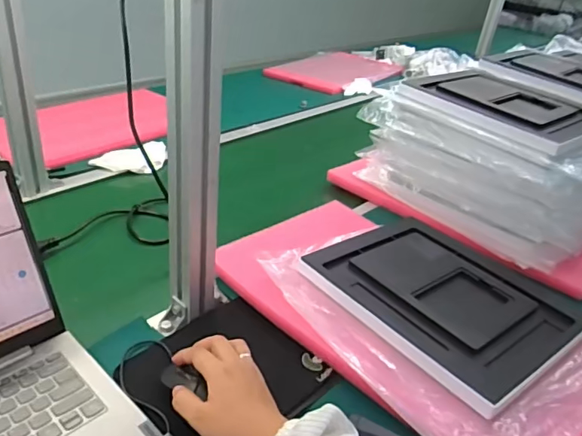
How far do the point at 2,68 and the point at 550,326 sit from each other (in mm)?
857

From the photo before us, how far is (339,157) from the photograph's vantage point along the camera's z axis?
1.027 meters

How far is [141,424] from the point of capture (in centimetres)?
47.4

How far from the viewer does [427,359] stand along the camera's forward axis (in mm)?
568

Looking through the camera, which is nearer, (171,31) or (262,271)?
(171,31)

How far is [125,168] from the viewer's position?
3.330 feet

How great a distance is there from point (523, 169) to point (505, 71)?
0.397 meters

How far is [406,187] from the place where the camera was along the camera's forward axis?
92.4cm

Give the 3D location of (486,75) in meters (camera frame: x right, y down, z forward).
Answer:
(0.389, -0.286, 1.019)

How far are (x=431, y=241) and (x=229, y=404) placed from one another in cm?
42.6

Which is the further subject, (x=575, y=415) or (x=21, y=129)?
(x=21, y=129)

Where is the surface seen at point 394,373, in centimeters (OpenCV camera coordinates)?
(11.4, 17.3, 55.8)

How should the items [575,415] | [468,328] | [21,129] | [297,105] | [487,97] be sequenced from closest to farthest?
1. [575,415]
2. [468,328]
3. [21,129]
4. [487,97]
5. [297,105]

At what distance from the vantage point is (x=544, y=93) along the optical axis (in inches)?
38.32

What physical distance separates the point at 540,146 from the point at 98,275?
68.3 centimetres

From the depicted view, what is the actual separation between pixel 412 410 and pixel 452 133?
0.485m

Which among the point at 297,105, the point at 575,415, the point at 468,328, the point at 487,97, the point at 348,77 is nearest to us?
the point at 575,415

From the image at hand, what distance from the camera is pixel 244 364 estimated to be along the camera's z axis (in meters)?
0.496

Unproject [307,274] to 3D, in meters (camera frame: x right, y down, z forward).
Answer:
(0.022, 0.078, 0.689)

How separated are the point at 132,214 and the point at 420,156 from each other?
20.24 inches

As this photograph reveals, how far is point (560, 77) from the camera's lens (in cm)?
104.4

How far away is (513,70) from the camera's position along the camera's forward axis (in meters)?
1.068
